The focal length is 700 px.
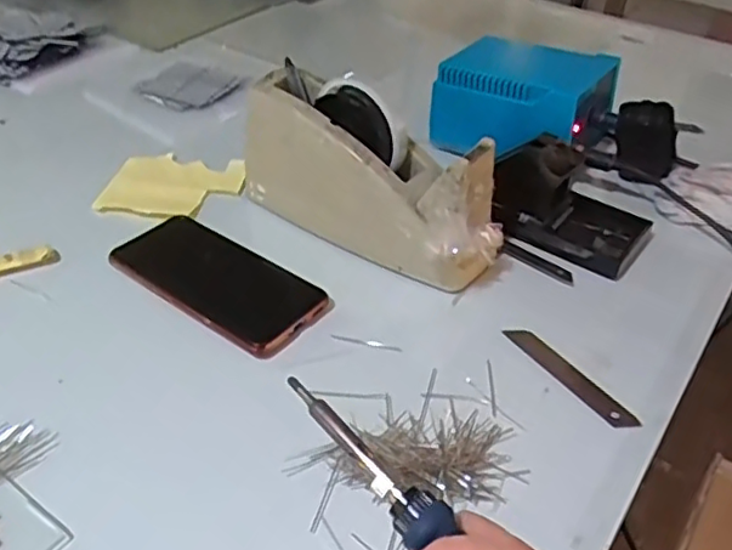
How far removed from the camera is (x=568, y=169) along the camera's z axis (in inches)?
21.13

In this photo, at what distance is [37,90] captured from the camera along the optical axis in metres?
0.742

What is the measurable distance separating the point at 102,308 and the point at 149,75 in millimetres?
386

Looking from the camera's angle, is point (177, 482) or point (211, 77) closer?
point (177, 482)

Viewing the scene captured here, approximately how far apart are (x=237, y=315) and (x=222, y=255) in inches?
2.71

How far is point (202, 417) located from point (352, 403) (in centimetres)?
9.2

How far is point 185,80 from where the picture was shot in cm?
76.2

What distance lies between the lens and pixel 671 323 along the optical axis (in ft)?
1.667

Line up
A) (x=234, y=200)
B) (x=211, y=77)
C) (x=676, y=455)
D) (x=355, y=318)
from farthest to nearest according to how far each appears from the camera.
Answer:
(x=676, y=455), (x=211, y=77), (x=234, y=200), (x=355, y=318)

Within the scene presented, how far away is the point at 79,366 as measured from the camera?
449mm

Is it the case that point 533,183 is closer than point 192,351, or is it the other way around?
point 192,351

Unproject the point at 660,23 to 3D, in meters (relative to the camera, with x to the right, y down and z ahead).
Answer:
(0.434, -0.369, 1.017)

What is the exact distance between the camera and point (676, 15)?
1.009 m

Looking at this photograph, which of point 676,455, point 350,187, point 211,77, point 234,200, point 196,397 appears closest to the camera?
point 196,397

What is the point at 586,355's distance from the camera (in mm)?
468

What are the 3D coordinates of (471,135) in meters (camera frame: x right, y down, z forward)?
(0.101, -0.134, 0.665)

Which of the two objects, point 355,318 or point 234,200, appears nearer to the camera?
point 355,318

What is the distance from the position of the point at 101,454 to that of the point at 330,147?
0.877ft

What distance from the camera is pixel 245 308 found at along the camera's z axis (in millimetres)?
484

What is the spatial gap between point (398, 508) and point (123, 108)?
0.583 m

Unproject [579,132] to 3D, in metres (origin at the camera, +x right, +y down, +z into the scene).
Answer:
(0.190, -0.126, 0.617)

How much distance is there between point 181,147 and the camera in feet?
2.205

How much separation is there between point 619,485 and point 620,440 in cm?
3.3
